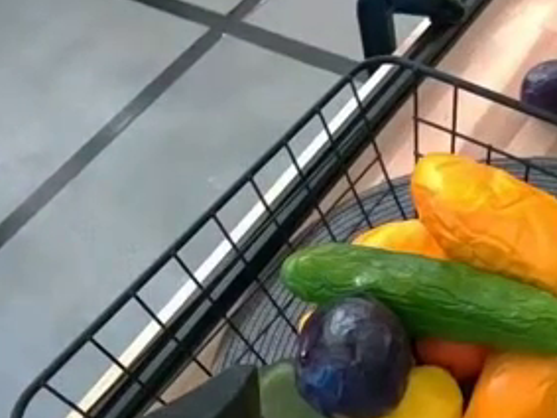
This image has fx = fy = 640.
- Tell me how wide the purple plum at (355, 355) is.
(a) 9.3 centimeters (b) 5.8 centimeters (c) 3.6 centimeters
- b
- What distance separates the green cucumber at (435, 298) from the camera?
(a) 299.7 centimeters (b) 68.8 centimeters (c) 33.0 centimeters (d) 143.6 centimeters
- c
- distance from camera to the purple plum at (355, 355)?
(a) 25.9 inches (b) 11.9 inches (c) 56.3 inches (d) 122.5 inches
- b
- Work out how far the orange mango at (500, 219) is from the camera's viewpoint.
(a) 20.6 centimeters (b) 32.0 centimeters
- b
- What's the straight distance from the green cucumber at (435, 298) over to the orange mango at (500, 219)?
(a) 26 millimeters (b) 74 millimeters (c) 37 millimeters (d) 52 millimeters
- d
